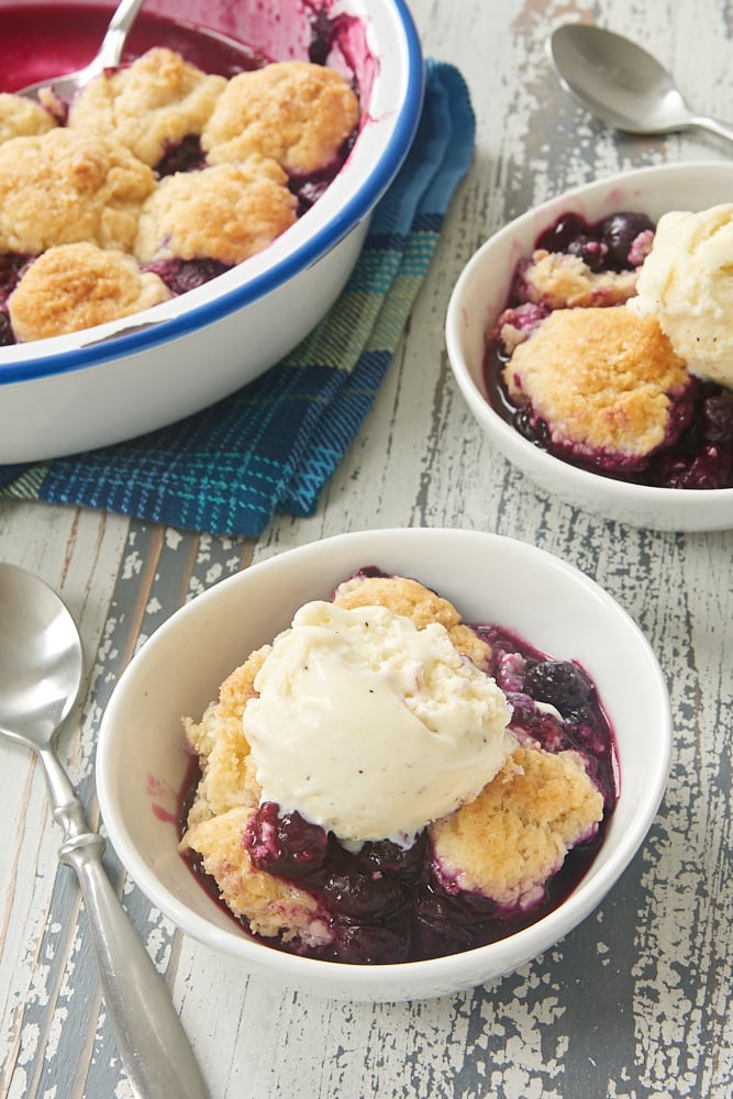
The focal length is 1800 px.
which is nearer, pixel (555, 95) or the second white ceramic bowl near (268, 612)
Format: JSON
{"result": "second white ceramic bowl near (268, 612)"}
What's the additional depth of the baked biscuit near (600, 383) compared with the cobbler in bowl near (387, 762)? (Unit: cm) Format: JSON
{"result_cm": 10.2}
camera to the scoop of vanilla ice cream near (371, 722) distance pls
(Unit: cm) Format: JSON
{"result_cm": 40.6}
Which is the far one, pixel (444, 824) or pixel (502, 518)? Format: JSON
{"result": "pixel (502, 518)"}
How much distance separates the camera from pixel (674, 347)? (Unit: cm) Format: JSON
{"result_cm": 50.8}
